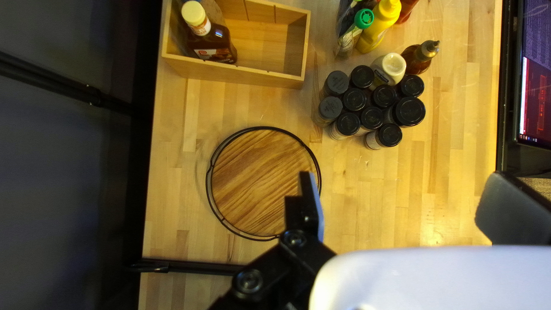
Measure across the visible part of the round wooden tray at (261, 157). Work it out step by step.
Physical span ≈ 24.4 cm
Edge pixels: (220, 220), (298, 138)
Span in the image = √((298 - 220)² + (220 - 138)²) = 113 px
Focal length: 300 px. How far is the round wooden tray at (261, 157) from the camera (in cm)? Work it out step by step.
Depth = focal length · physical span / span in the image = 300 · 24.4 / 113 = 64.8 cm
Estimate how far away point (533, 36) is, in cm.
66.4
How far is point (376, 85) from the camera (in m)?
0.58
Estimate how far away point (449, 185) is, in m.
0.67
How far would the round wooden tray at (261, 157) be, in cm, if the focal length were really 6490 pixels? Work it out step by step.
Depth = focal length · physical span / span in the image = 6490 · 24.4 / 113 = 1401.4 cm
